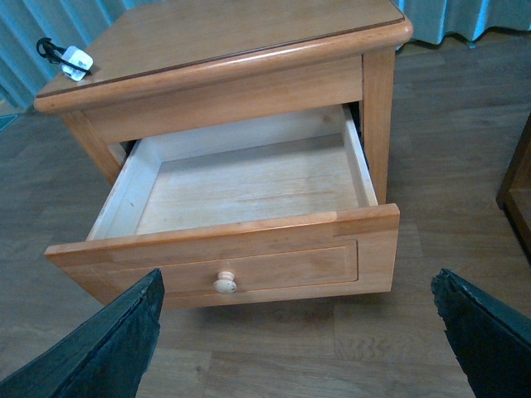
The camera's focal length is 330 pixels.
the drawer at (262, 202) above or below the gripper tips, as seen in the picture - Above.
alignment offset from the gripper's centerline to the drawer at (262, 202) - Left by 0.6 in, down by 6.9 in.
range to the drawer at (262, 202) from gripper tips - 15.3 in.
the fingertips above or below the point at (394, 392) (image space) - Above.
